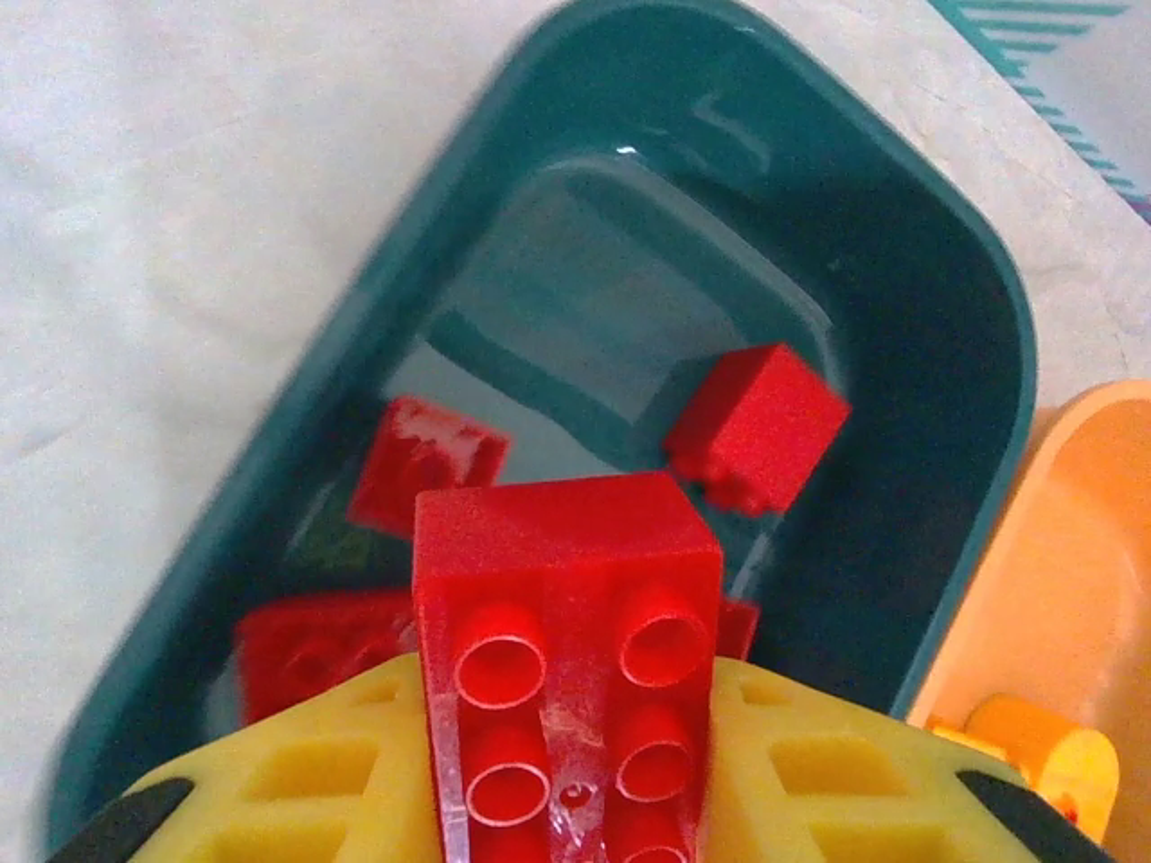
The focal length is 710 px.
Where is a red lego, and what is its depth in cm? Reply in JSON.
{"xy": [569, 594], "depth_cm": 6.8}
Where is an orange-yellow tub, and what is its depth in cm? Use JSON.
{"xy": [1052, 621], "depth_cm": 27.4}
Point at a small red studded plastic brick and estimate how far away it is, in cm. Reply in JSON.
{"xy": [428, 448], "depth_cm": 17.8}
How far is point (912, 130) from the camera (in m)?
0.256
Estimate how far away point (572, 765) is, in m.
0.074
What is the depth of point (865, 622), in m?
0.192
